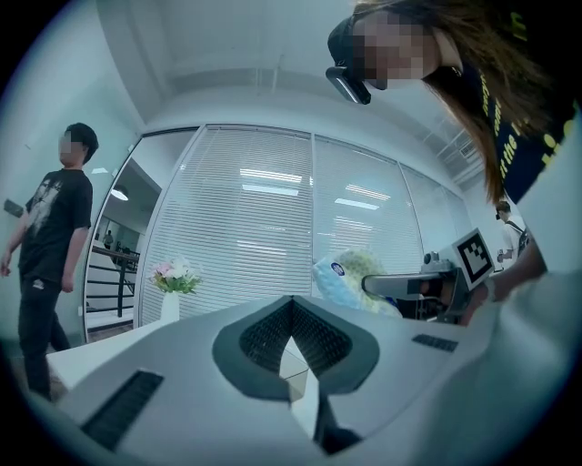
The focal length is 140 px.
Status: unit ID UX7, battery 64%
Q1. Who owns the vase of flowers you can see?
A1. I can't tell from the photo who owns it.

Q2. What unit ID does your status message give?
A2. UX7

Q3. Estimate the camera's range to the surface at column 320, row 160.
A3. 1.111 metres

Q4. Distance of the point at column 350, row 277 relative to the surface at column 199, row 116?
A4. 1.916 metres

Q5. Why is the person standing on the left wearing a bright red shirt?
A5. Their shirt is dark, not bright red.

Q6. What's the depth of the point at column 350, row 277 in this frame?
A6. 0.183 metres

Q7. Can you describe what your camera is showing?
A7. My gripper is in the foreground of a bright room with large windows, flowers, a person standing on the left, and someone wearing a headset leaning in on the right beside another device with a square black-and-white marker.

Q8. I'm wondering how far the surface at column 287, row 238 is from the surface at column 269, row 236.
A8. 0.114 metres

